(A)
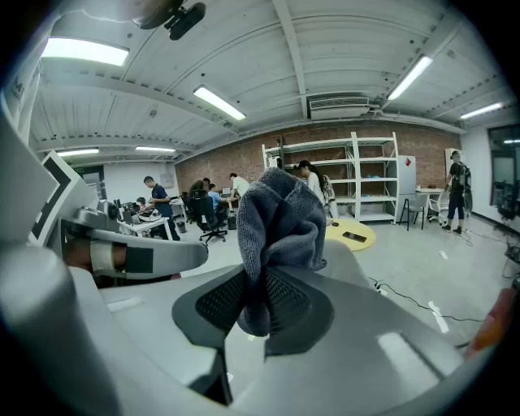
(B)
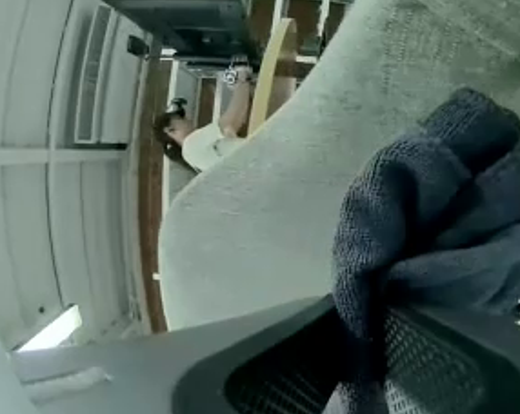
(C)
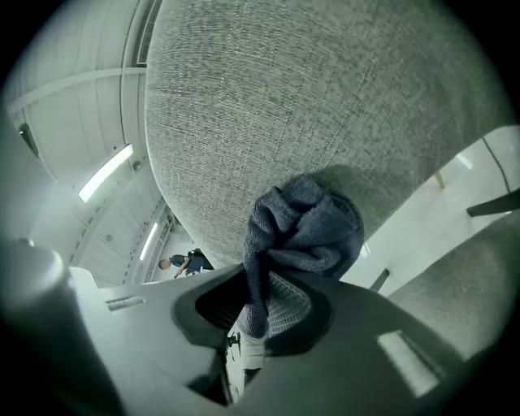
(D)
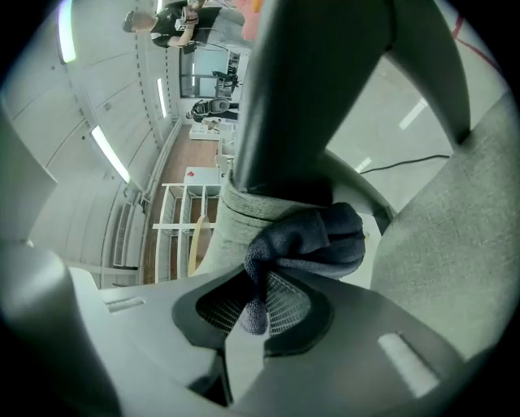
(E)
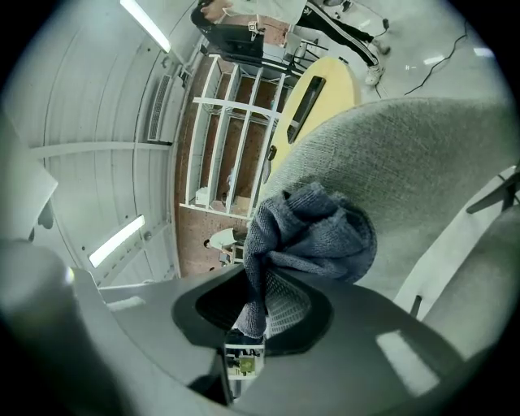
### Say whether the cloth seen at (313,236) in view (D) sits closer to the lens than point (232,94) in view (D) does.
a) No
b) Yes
b

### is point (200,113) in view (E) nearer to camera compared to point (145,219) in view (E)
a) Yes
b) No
a

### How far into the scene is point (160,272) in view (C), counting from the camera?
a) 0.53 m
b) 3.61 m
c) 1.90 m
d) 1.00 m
b

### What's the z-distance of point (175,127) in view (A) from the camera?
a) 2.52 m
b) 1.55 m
a

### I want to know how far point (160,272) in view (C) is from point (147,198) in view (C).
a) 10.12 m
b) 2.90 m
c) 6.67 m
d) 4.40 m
b

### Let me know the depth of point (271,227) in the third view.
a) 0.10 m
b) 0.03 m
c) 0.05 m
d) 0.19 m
a

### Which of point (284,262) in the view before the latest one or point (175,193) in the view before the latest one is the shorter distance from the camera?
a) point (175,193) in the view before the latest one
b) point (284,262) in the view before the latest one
b

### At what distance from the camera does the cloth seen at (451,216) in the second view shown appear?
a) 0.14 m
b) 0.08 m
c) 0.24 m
b

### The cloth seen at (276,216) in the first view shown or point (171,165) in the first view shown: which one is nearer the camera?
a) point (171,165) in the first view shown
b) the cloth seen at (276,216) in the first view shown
b

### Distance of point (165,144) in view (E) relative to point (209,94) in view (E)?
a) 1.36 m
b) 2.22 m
a

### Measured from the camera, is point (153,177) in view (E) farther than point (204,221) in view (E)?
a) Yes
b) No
b

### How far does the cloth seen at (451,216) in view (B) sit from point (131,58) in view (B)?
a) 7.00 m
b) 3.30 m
b

